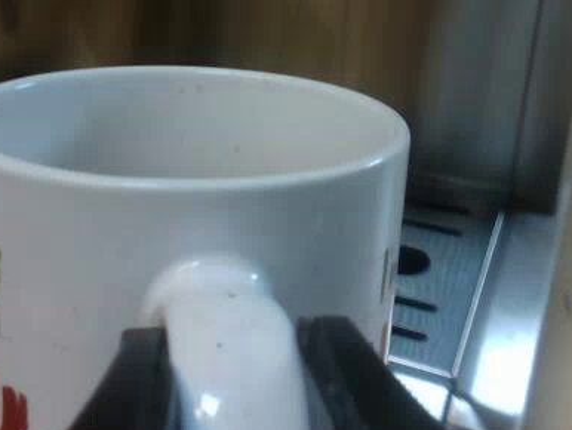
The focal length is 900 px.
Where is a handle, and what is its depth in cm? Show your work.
Position in the image: (231, 335)
Opposite edges: (180, 404), (303, 379)
Apparent span = √((303 − 180)² + (404 − 379)²) = 126 px
Physical span ≈ 1.4 cm
Distance = focal length × physical span ÷ apparent span = 900 × 1.4 ÷ 126 = 10.0 cm
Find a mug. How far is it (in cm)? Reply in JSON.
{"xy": [218, 205], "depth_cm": 12.9}
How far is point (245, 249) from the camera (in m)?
0.133
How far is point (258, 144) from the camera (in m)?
0.196
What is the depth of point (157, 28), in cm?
41.0
